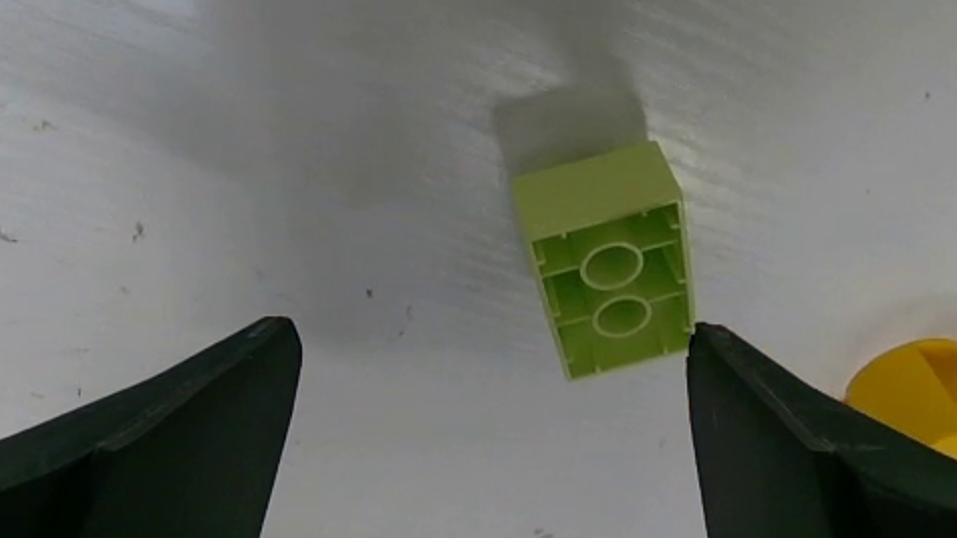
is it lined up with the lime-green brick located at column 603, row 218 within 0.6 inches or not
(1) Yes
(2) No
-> 2
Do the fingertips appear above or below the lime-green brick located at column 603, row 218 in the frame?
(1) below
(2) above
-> 1
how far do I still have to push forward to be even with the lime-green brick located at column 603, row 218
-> 0.7 inches
